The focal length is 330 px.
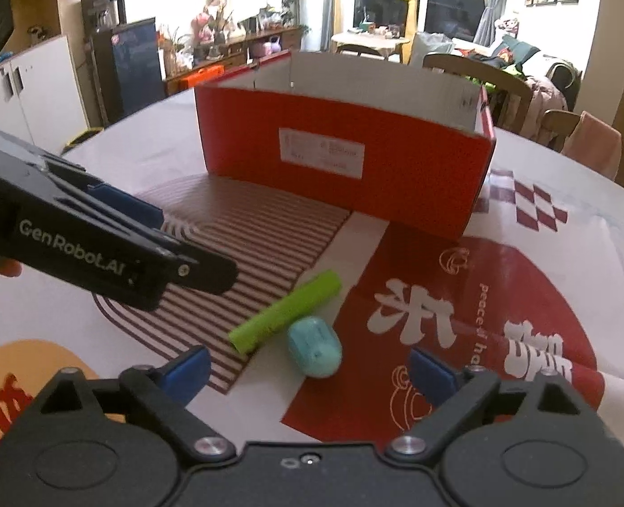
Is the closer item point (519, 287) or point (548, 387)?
point (548, 387)

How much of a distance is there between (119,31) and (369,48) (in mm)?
2210

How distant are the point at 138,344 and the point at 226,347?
64 mm

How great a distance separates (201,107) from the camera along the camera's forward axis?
0.963 feet

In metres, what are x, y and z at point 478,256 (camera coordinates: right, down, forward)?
(0.143, 0.001, 0.263)

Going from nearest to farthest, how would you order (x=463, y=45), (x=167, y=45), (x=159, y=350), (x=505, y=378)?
(x=505, y=378), (x=159, y=350), (x=167, y=45), (x=463, y=45)

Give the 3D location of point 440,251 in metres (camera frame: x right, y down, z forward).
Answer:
(0.109, -0.003, 0.270)

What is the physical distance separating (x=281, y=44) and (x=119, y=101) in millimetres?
2432

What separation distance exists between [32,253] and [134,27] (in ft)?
8.059

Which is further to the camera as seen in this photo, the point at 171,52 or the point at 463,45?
the point at 463,45

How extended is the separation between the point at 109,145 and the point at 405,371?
1.659 feet

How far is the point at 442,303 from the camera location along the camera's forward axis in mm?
227

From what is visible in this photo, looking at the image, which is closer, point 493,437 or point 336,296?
point 493,437

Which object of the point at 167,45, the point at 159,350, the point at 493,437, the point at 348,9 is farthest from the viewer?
the point at 348,9

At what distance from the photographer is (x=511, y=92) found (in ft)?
3.211

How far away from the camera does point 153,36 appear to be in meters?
1.823

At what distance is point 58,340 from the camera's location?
19.4 centimetres

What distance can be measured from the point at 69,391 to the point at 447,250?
27.5 cm

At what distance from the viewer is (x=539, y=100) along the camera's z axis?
1311mm

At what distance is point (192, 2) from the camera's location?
231.2 cm

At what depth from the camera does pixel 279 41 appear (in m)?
3.424

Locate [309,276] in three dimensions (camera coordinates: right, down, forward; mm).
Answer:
(-2, 17, 243)

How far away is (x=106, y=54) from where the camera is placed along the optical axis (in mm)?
1586
